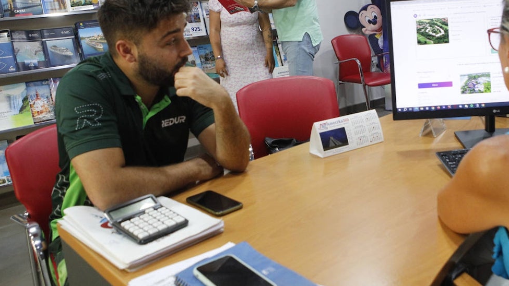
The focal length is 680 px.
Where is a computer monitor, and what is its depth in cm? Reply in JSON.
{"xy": [448, 60], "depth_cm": 176.3}
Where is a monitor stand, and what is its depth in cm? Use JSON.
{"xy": [481, 133], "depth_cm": 185.5}
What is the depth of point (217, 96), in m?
1.736
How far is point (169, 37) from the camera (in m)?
1.723
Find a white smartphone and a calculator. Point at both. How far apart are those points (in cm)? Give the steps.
White smartphone: pixel (235, 282), depth ≈ 118.5 cm
Calculator: pixel (144, 218), depth ≈ 141.6 cm
Offset across the image ≈ 22.4 cm
Depth offset = 141.6 - 118.5 = 23.1 cm
Total distance = √(offset across the image² + depth offset²) = √(22.4² + 23.1²) = 32.2 cm
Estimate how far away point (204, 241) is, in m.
1.388
